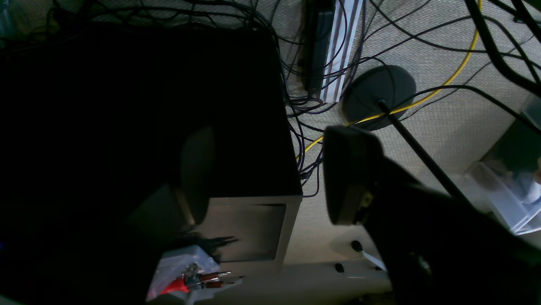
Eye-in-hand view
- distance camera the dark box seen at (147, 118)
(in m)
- 0.312 metres.
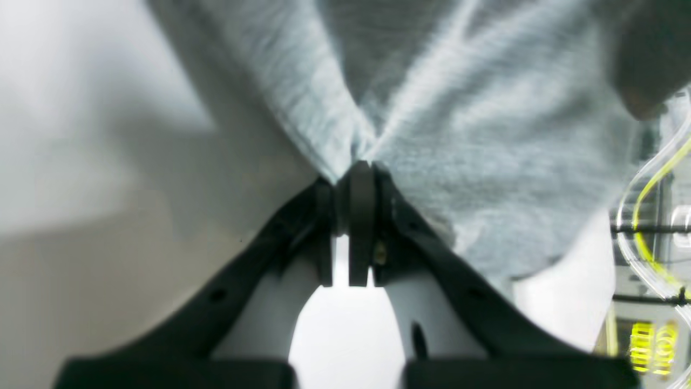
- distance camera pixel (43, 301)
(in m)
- 0.073 metres.
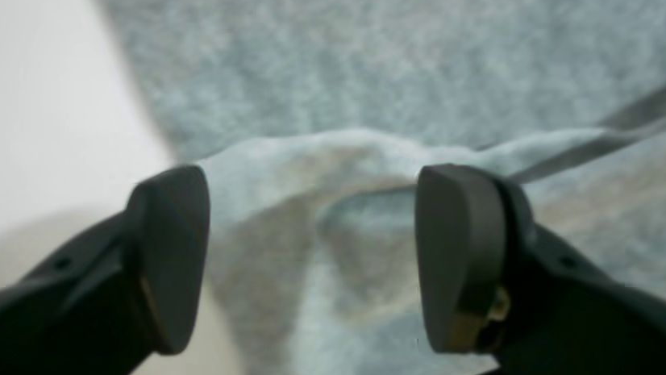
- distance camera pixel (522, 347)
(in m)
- 0.079 metres.
